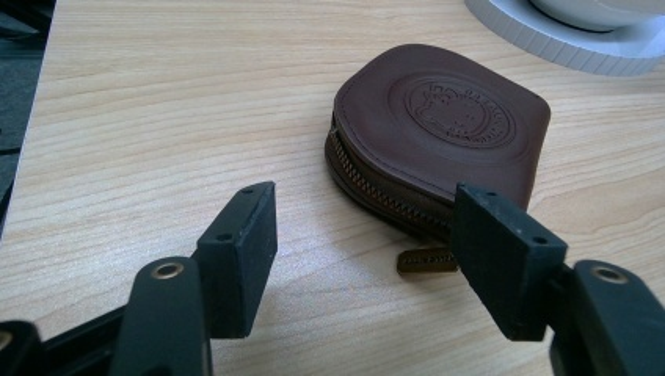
i need the depth for point <519, 339>
(in centimetres) Return JSON.
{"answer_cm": 7.5}
What's the distance from my viewpoint to point <446, 334>? (in centimetres) Return JSON.
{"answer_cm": 12.0}
Depth to point <215, 243>, please. (in centimetres) Return JSON.
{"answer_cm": 6.8}
How long would a straight line from point <446, 334> to point <261, 97> be? (in centimetres) Return JSON.
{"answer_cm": 13.8}
With point <444, 193> as zero, what's the depth of point <507, 112>? (in centimetres) Return JSON.
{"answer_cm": 3.5}
Based on this photo, what's the distance between point <215, 243> and point <279, 60>? (in centimetres) Return JSON.
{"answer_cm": 15.7}
Need depth of point <279, 60> from the camera. (in centimetres) Return JSON.
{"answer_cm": 19.9}
Guess how far point <261, 97> is from the lens. (in centimetres) Return JSON.
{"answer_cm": 17.7}
